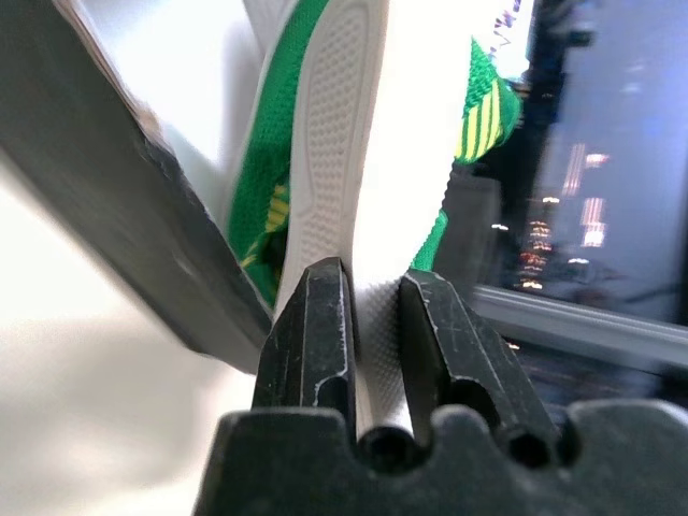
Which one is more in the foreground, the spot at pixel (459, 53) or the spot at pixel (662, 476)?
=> the spot at pixel (662, 476)
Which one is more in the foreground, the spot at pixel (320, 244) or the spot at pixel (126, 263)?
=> the spot at pixel (320, 244)
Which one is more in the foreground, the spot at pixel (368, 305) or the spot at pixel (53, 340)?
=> the spot at pixel (368, 305)
